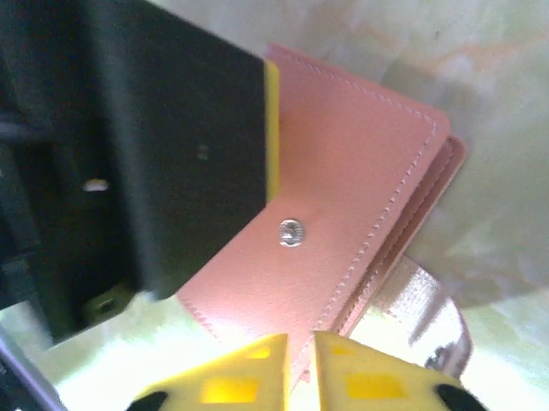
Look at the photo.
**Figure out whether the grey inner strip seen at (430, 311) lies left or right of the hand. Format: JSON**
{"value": "right"}

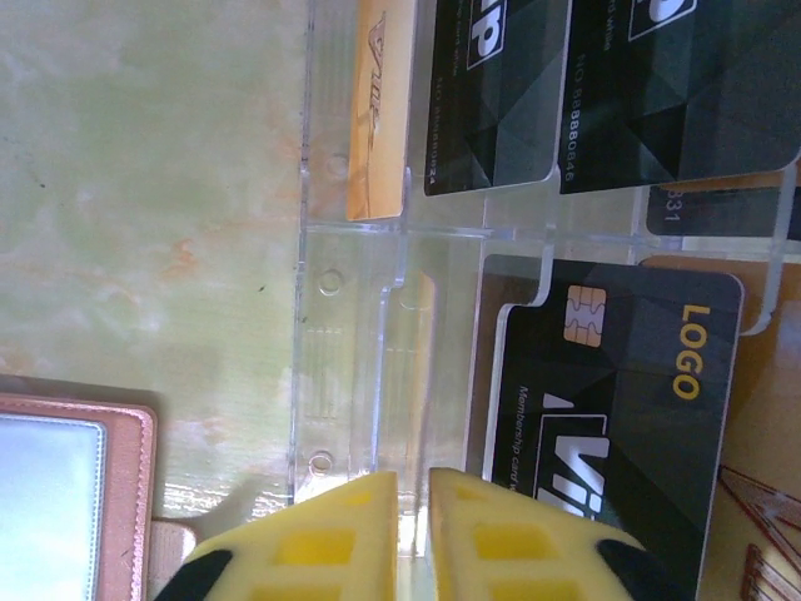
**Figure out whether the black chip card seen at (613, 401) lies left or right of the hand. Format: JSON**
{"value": "right"}

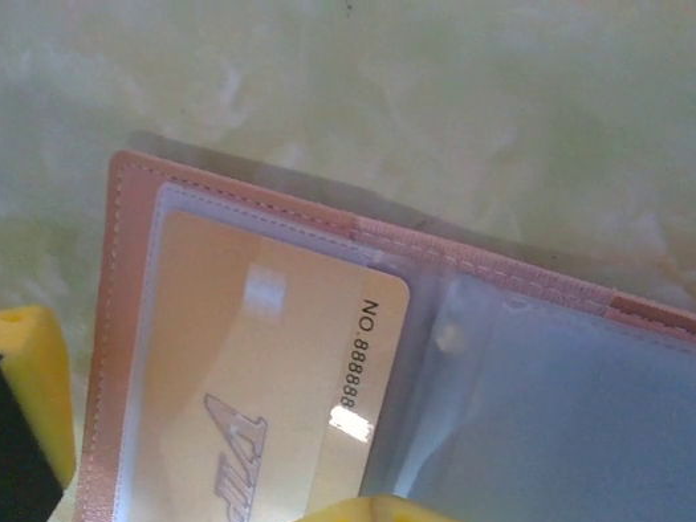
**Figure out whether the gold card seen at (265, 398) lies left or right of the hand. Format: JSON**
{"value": "left"}

